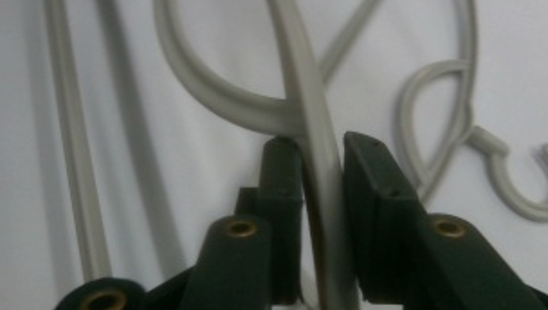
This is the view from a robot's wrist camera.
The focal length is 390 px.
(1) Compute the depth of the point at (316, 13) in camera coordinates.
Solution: 278 mm
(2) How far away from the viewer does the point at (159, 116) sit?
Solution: 215 mm
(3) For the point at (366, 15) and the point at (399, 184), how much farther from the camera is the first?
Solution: 209 mm
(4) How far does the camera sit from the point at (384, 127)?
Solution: 251 mm
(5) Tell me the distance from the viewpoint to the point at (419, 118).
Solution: 261 mm
